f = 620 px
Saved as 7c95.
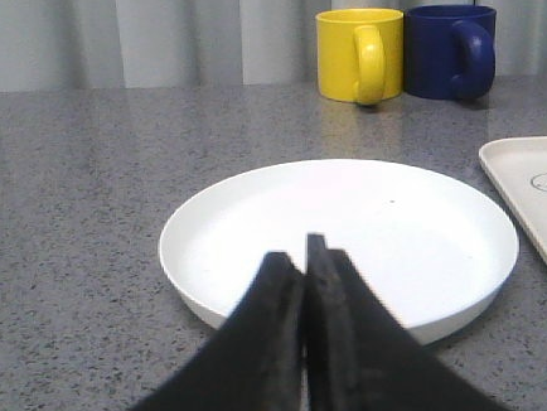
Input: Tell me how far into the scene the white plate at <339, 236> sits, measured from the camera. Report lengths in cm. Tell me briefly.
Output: 36.4 centimeters from the camera.
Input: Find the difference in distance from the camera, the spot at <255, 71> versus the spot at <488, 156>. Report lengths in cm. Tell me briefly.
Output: By about 24.8 centimeters.
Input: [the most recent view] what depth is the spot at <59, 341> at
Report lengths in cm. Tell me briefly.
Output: Its depth is about 29.2 centimeters.
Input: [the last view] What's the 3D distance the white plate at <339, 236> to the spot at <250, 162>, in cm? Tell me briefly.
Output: Around 13.9 centimeters.
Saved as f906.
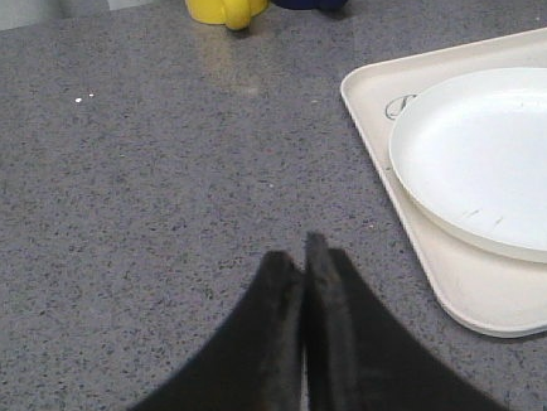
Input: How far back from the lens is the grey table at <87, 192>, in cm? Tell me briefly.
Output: 44.7 centimeters from the camera.
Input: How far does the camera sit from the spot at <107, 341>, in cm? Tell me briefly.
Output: 34.9 centimeters.
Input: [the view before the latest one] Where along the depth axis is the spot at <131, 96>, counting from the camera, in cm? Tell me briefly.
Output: 67.5 centimeters, roughly.
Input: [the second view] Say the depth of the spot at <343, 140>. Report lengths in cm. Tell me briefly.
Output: 45.1 centimeters or so.
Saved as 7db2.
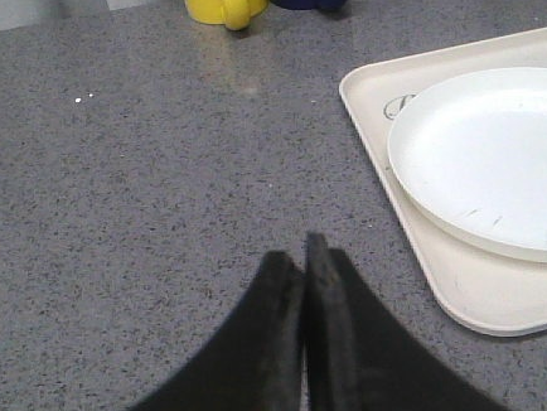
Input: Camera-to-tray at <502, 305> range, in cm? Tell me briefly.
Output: About 32.8 centimeters.
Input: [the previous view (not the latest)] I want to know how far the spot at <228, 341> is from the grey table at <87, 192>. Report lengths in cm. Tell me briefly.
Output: I get 38.1 centimeters.
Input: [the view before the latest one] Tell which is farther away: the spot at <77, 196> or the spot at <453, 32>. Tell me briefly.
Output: That's the spot at <453, 32>.
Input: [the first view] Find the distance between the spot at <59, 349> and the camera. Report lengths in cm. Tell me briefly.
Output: About 28.6 centimeters.
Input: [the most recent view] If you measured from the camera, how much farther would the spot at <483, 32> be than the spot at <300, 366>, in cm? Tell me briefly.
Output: 43.8 centimeters, approximately.
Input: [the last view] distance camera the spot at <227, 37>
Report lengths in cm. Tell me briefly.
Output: I'd estimate 59.9 centimeters.
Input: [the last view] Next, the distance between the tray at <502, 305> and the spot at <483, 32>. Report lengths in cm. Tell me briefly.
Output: Roughly 30.5 centimeters.
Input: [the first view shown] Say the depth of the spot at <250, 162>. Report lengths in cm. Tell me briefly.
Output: Somewhere near 48.1 centimeters.
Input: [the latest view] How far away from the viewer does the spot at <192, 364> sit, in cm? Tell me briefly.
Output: I'd estimate 8.1 centimeters.
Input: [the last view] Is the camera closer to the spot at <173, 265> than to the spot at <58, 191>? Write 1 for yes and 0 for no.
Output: 1
